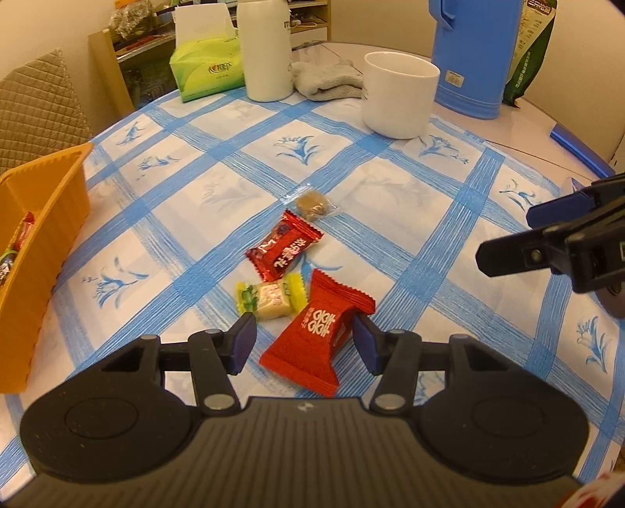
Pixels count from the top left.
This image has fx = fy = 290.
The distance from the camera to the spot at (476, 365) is 7.5 centimeters.
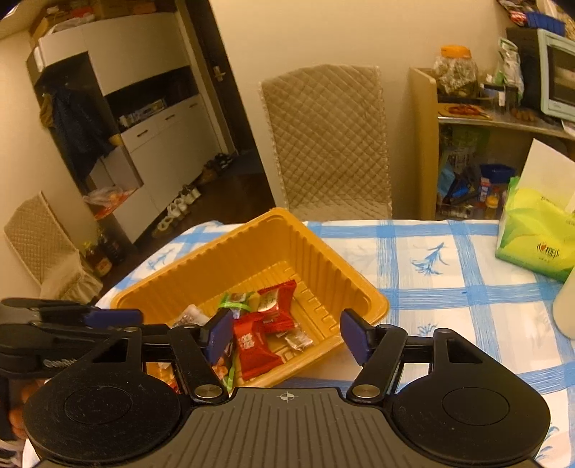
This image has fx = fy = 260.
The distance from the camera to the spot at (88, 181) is 174.2 centimeters.
